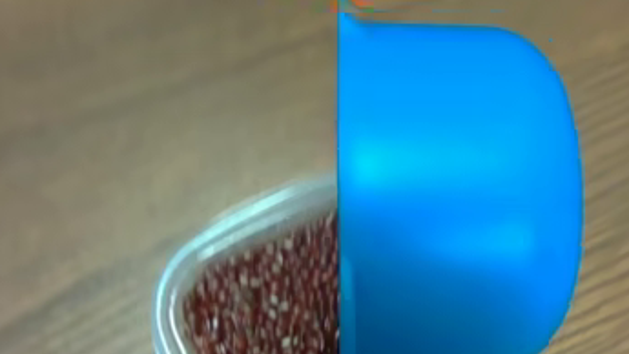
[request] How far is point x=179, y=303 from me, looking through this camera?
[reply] 271 mm
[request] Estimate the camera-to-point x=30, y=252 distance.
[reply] 341 mm
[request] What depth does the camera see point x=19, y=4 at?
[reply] 391 mm
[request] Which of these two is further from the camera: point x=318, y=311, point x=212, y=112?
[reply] Point x=212, y=112
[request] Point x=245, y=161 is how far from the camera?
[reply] 363 mm
